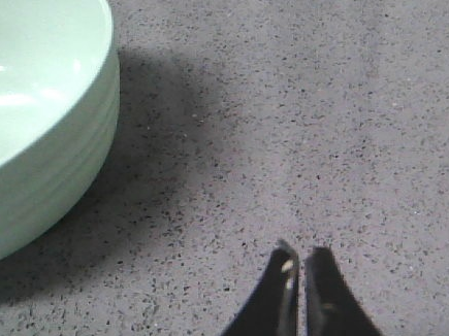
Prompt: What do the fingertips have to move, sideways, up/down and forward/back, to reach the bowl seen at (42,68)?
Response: 6.5in to the left, 0.1in up and 9.2in forward from the fingertips.

